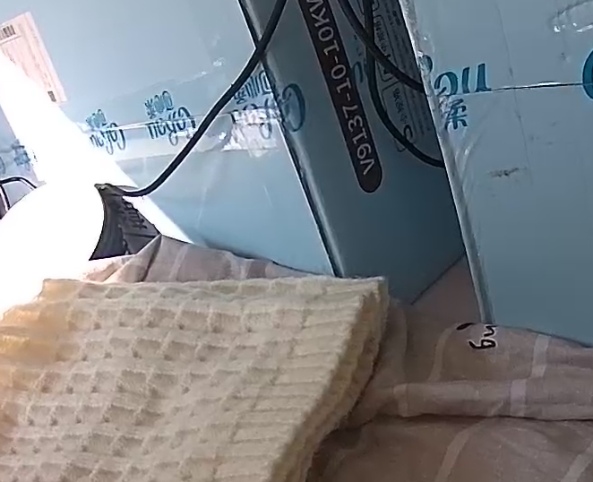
Of the surface at (476, 13) and the surface at (17, 450), the more distant from the viewpoint is the surface at (17, 450).
Between the surface at (134, 286) and the surface at (35, 269), the one that lies farther from the camera is the surface at (35, 269).
For the surface at (273, 319) versus the surface at (16, 322), closer to the camera is the surface at (273, 319).
The depth at the surface at (386, 318) is 12.1 inches.
